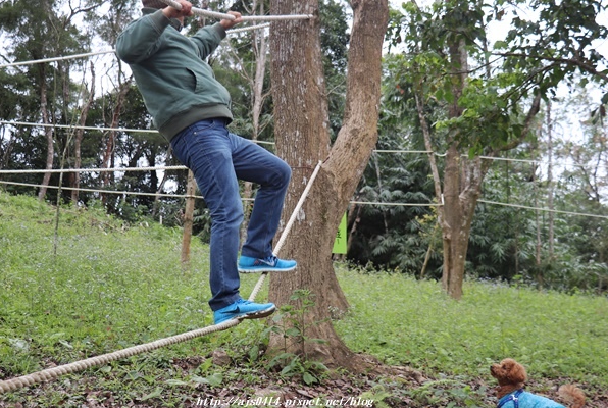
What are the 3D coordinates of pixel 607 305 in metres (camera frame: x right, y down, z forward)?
(3.99, 1.33, 8.68)

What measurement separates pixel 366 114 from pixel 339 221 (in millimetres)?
678

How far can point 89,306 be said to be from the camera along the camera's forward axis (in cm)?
444

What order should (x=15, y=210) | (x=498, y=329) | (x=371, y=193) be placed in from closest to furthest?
(x=498, y=329), (x=15, y=210), (x=371, y=193)

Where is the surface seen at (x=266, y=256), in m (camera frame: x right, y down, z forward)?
(-0.16, 0.22, 2.72)

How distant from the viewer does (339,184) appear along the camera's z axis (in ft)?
12.7

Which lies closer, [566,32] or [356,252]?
[566,32]

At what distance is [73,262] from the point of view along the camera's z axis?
5.81 meters

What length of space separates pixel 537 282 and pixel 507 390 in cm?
901

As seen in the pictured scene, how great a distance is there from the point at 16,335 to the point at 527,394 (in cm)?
276

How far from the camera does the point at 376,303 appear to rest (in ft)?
21.1

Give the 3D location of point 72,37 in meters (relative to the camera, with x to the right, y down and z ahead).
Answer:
(-4.49, -3.24, 12.50)

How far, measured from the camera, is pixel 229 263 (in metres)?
2.43

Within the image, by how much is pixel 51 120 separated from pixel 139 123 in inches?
70.7

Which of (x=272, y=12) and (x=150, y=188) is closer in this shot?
(x=272, y=12)

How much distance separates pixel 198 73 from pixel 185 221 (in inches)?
163

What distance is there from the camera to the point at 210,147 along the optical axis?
7.81 ft

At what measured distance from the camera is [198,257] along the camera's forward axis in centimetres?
782

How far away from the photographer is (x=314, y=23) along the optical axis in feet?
12.4

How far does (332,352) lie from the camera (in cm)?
384

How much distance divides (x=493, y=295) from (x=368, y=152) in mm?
5167

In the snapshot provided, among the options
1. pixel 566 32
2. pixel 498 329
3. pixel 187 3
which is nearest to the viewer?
pixel 187 3

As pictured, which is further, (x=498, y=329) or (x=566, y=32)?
(x=498, y=329)
